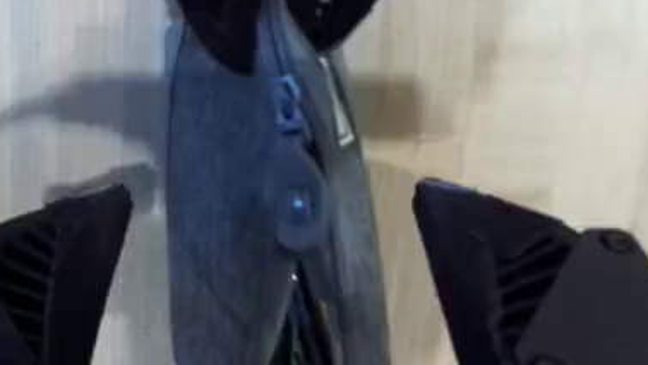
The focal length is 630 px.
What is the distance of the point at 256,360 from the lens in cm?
22.4

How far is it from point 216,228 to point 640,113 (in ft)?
0.70

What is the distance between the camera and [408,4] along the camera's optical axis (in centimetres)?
28.5

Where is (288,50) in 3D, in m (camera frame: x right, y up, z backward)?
(-0.011, 0.042, -0.196)

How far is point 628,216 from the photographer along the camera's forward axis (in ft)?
1.06

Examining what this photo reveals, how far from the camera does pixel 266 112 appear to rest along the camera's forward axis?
8.37 inches

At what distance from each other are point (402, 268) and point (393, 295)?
0.01 metres

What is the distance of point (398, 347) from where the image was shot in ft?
1.03

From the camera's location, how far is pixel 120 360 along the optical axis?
292 millimetres

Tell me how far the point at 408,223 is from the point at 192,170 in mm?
114

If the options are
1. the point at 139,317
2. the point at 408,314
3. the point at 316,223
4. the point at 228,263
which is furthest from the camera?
the point at 408,314

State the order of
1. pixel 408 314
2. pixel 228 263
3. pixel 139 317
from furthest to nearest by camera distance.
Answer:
pixel 408 314 > pixel 139 317 > pixel 228 263

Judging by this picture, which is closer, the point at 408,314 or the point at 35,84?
the point at 35,84

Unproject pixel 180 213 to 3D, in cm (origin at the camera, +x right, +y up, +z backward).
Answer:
(-5.7, -1.2, -24.7)

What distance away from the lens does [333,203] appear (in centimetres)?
21.4

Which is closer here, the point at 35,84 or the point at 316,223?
the point at 316,223

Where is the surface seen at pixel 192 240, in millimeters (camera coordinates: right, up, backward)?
(-51, -23, -241)

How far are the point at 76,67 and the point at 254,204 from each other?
11.0 centimetres

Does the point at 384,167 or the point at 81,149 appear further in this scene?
the point at 384,167

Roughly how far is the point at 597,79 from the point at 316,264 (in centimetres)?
18.1

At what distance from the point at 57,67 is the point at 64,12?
24 millimetres

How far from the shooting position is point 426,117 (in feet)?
0.97

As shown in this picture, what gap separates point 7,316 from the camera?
118mm
